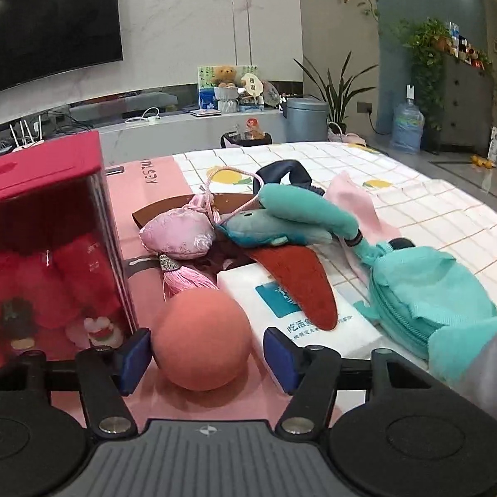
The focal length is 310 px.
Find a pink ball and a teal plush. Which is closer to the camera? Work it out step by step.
Pink ball: at (202, 332), depth: about 13.5 cm
Teal plush: at (253, 227), depth: about 22.3 cm
Compare the depths: 13.5 < 22.3
Answer: pink ball
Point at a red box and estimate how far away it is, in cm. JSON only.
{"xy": [8, 259], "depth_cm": 12.2}
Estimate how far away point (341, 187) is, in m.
0.26
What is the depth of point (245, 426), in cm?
5.6
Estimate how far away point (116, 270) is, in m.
0.14
